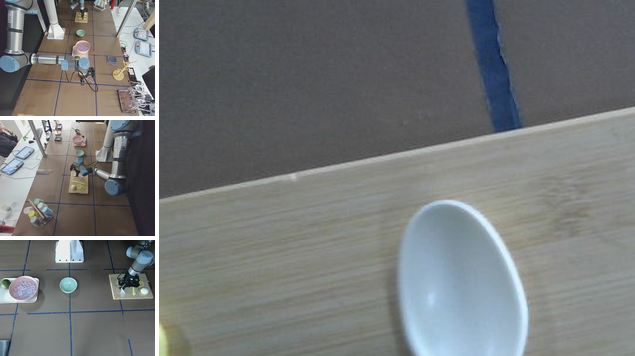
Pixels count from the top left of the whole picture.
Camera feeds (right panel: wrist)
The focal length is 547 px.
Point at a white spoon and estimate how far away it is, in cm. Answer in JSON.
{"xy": [463, 307], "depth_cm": 15.5}
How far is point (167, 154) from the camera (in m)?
0.175
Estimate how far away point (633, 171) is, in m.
0.173
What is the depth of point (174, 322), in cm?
15.9
